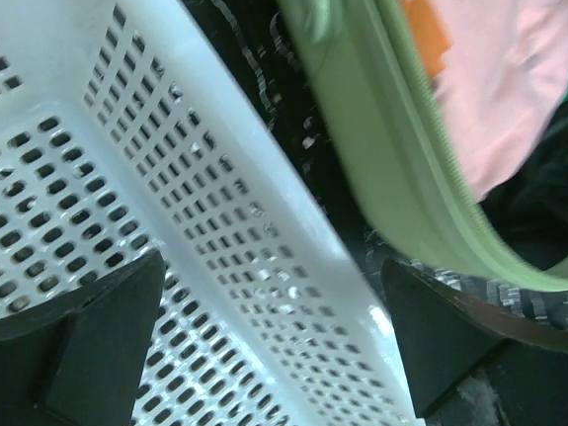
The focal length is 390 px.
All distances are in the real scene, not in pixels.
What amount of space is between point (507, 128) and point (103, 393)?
22.7 centimetres

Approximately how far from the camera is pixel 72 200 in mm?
198

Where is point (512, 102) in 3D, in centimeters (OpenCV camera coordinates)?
(12.7, -6.2, 21.4)

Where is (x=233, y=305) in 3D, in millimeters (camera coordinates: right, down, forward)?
(-30, 55, 227)

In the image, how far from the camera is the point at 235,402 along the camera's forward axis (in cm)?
22.8

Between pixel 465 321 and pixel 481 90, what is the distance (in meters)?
0.149

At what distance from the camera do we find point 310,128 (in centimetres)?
26.2

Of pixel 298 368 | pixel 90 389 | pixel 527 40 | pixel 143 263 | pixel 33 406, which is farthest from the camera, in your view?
pixel 527 40

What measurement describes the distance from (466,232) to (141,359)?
0.439ft

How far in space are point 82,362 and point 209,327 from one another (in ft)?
0.473

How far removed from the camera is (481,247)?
0.162 metres

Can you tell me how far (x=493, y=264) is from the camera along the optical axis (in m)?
0.165

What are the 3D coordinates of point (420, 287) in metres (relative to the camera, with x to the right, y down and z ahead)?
(0.040, 0.022, 0.112)

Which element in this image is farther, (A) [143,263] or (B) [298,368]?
(B) [298,368]

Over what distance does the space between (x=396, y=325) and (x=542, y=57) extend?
0.223 meters

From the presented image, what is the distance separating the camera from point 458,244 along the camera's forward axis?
16.6 cm

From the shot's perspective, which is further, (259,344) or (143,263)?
(259,344)

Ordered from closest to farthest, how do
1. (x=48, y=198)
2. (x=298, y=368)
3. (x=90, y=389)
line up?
(x=90, y=389), (x=48, y=198), (x=298, y=368)

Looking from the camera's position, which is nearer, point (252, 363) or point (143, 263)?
point (143, 263)

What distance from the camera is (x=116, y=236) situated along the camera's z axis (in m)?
0.206

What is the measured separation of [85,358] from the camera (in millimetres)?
85

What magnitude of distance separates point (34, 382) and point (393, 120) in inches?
5.88

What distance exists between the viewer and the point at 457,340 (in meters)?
0.089
